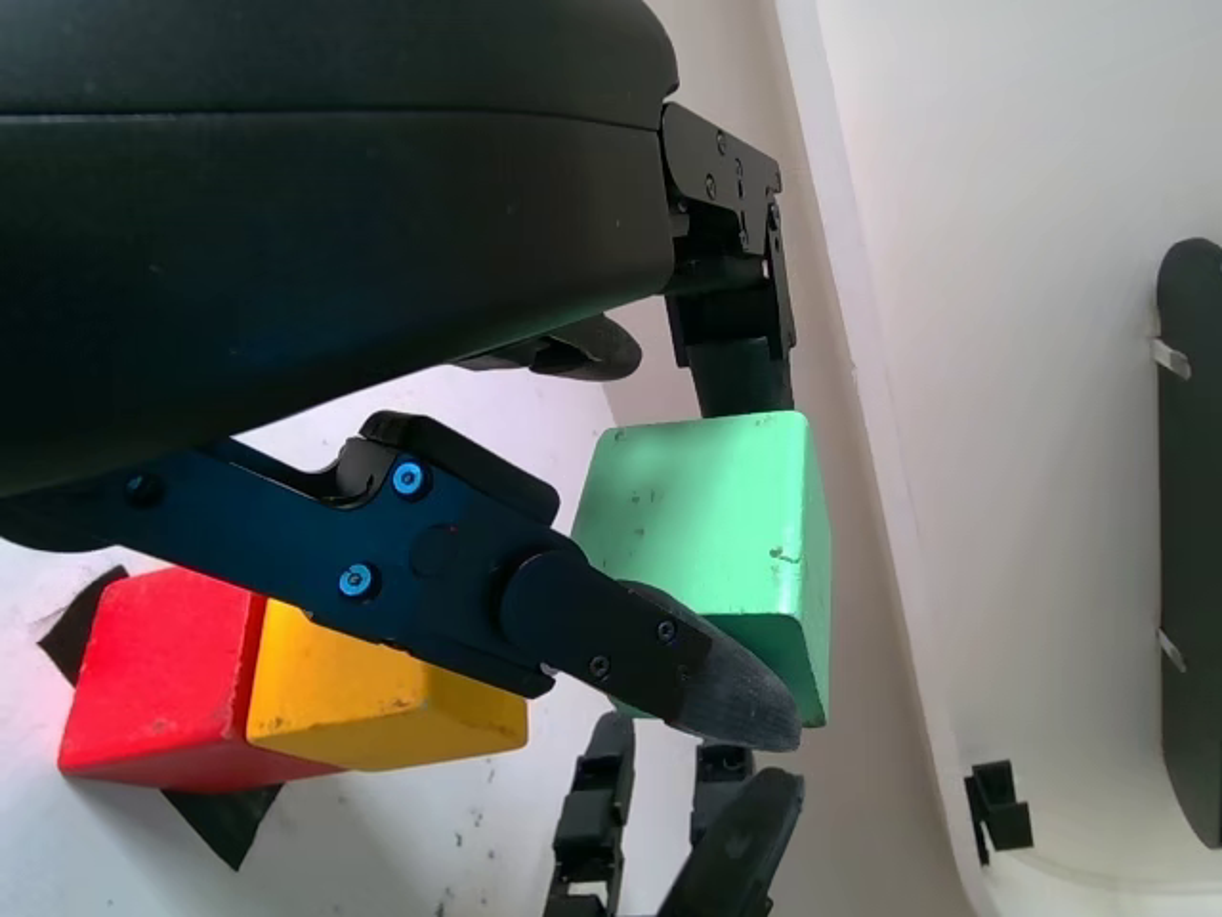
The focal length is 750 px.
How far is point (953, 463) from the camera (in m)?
0.619
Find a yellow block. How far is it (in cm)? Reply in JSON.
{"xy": [340, 702], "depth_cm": 15.3}
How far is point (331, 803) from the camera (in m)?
0.240
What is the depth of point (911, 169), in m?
0.519
